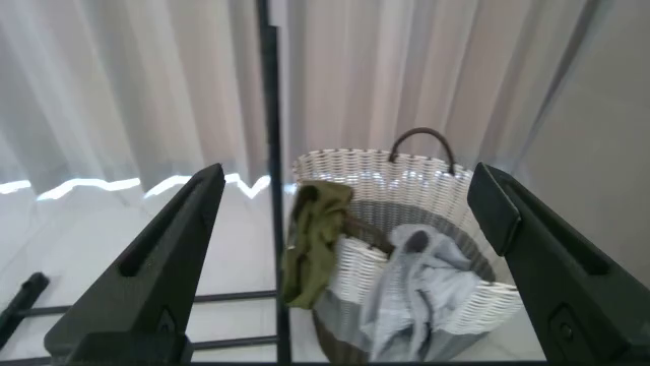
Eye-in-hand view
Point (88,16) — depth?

approx. 100.8 centimeters

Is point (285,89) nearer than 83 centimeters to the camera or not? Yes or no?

no

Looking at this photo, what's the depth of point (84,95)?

approx. 115.8 centimeters

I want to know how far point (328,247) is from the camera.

approx. 49.9 centimeters

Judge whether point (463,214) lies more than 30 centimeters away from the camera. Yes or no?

yes

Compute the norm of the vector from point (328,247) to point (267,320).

approx. 49.4 centimeters

